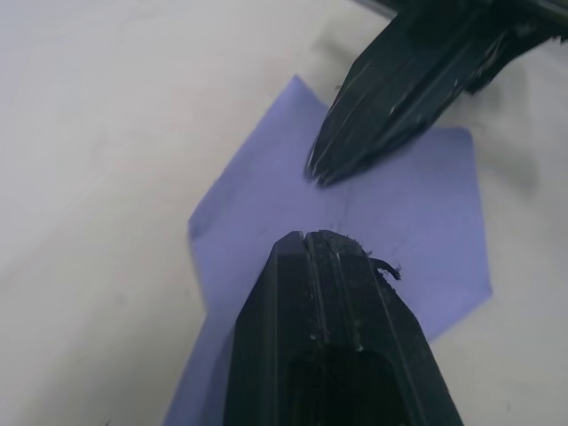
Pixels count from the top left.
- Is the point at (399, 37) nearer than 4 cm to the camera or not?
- nope
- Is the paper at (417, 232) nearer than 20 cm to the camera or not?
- yep
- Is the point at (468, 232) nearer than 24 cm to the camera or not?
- yep
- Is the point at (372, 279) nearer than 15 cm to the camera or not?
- yep
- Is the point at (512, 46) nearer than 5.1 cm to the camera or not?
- nope
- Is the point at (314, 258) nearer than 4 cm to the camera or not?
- nope
